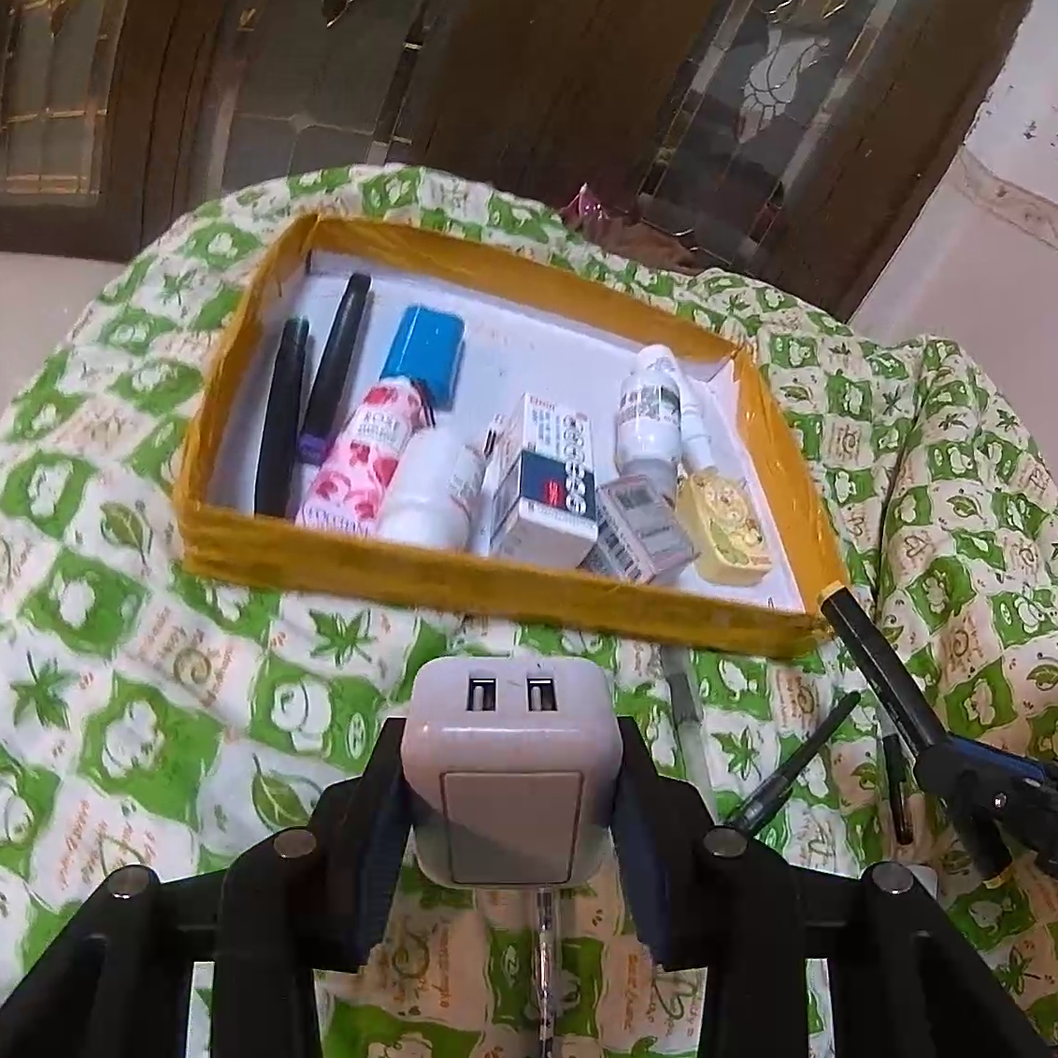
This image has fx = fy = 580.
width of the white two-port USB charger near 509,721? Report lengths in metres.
Something like 0.037 metres.
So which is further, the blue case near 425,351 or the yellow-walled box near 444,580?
That's the blue case.
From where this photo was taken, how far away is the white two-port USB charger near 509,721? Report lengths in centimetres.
The white two-port USB charger near 509,721 sits about 9.6 centimetres away.
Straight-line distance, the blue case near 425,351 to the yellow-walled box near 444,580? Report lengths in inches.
5.3 inches
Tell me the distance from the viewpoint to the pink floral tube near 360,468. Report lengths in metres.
Somewhere near 0.224 metres.
